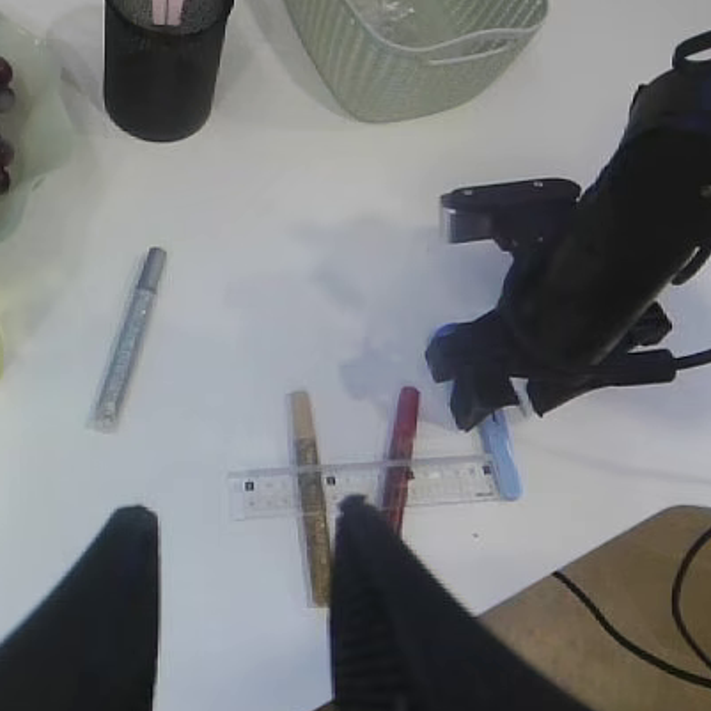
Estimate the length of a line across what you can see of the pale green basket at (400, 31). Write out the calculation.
Actual size ≈ 17.1 cm
Edge pixels: (298, 31), (536, 31)
Apparent size = 536 − 298 = 238 px
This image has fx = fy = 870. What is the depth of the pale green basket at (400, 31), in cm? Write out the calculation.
Distance = focal length × actual size / apparent size = 870 × 17.1 / 238 = 62.5 cm
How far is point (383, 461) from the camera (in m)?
0.538
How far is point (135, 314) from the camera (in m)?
0.548
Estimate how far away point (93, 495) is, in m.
0.506
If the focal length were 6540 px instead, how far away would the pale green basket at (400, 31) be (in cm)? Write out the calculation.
Distance = focal length × actual size / apparent size = 6540 × 17.1 / 238 = 469.9 cm
